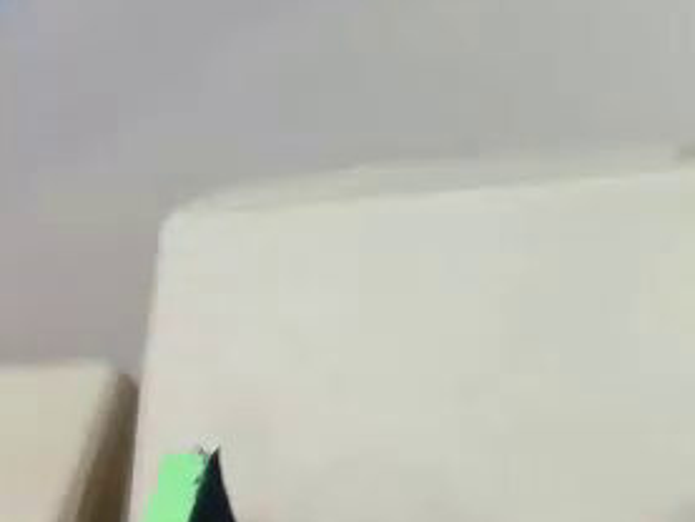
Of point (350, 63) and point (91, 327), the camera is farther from point (350, 63).
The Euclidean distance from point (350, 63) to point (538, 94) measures 103 millimetres.
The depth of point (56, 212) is 426 millimetres.
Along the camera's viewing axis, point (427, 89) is 427 millimetres out.
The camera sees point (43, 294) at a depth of 388 millimetres.
